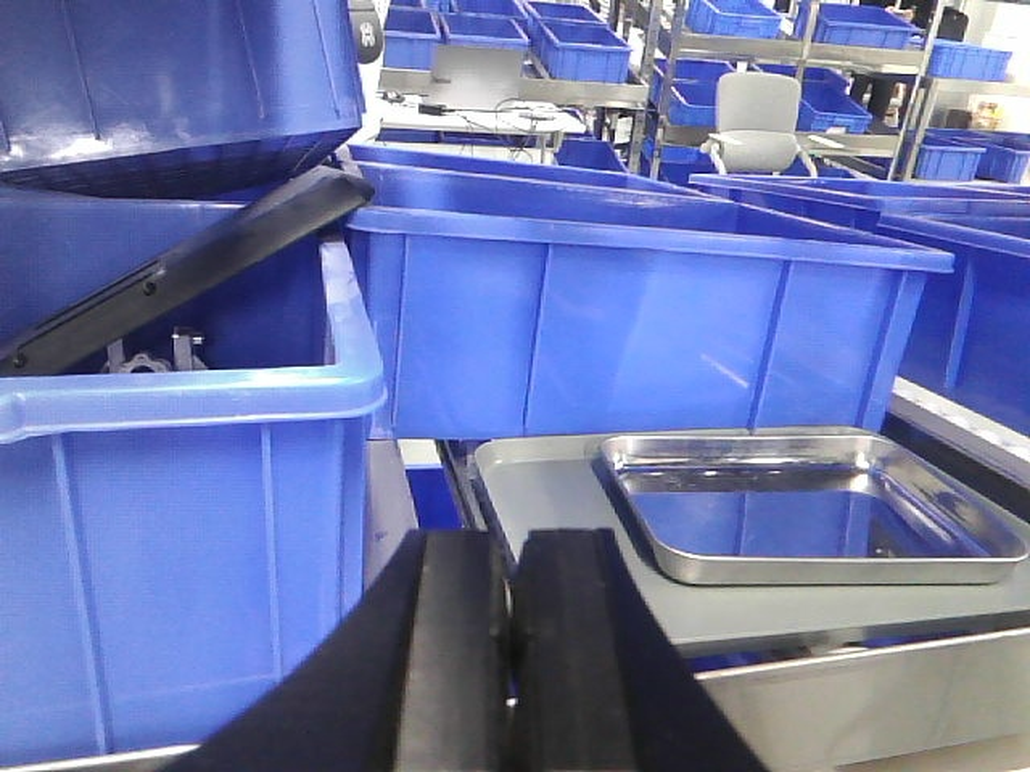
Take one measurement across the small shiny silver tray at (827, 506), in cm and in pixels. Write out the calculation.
Physical size ≈ 26.9 cm
Edge pixels: (624, 508), (995, 505)
Size in pixels = √((995 − 624)² + (508 − 505)²) = 371 px
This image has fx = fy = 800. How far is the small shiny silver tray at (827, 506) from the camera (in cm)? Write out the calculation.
Distance = focal length × physical size ÷ size in pixels = 800 × 26.9 ÷ 371 = 58.0 cm
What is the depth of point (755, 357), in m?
0.651
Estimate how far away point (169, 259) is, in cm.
54.9
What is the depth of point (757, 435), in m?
0.655
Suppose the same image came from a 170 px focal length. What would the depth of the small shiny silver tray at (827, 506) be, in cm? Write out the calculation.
Distance = focal length × physical size ÷ size in pixels = 170 × 26.9 ÷ 371 = 12.3 cm
